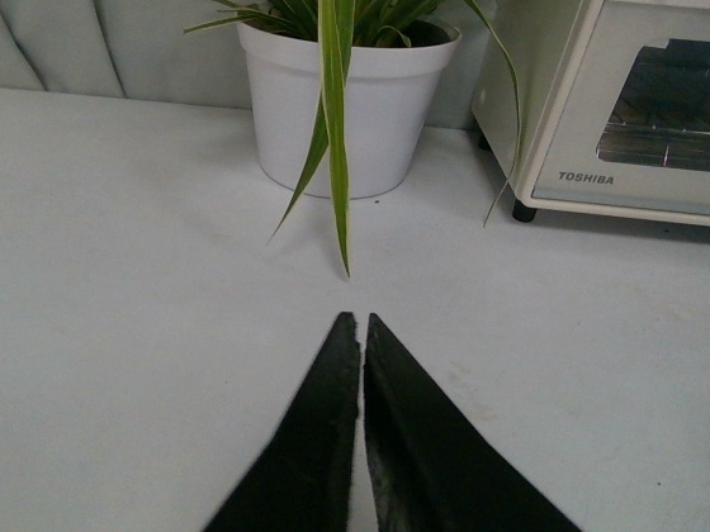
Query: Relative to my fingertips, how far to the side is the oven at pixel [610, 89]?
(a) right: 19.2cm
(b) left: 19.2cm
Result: (a)
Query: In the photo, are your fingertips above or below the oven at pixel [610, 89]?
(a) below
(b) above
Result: (a)
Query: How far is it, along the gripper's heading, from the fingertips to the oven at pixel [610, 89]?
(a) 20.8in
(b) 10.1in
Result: (b)
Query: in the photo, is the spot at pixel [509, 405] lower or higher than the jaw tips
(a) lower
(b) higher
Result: (a)
